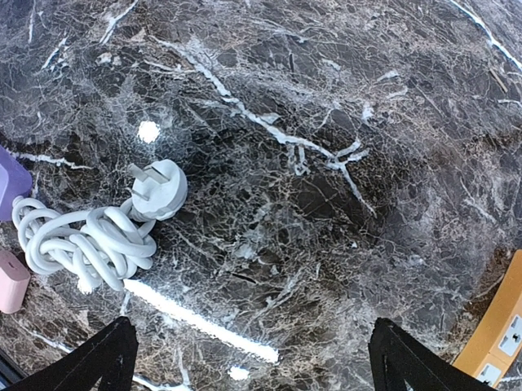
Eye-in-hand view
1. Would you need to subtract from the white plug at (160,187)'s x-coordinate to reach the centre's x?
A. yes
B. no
B.
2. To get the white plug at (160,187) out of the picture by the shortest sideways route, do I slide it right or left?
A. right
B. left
B.
